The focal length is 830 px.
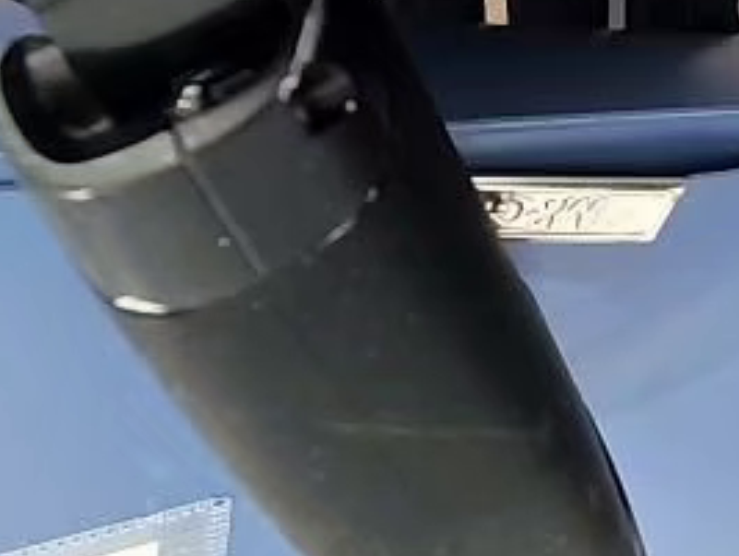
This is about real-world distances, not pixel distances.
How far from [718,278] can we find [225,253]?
3.45 inches

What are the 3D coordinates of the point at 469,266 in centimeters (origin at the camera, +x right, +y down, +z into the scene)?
(0.8, -0.1, 7.0)

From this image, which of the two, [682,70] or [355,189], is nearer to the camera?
[355,189]

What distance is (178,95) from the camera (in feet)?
0.200

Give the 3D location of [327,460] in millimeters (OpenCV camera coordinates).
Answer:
(-3, 15, 73)

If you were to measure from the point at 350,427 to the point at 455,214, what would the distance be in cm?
2.0

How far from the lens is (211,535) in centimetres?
13.5

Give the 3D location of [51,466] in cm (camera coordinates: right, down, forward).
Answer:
(-4.2, 2.4, 11.9)

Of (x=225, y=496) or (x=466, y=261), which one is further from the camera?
(x=225, y=496)

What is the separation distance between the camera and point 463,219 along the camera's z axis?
69mm

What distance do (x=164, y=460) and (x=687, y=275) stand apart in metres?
0.078

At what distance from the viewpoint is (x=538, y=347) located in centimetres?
7.8

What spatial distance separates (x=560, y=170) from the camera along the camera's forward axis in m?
0.106

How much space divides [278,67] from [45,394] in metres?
0.066

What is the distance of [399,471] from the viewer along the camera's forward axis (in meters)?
0.075

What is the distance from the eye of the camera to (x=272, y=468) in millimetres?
73

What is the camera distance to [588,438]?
87mm

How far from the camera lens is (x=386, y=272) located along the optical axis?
0.066 metres

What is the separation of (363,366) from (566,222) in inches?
1.85

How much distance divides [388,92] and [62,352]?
6.0 cm

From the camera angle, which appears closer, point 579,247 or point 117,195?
point 117,195
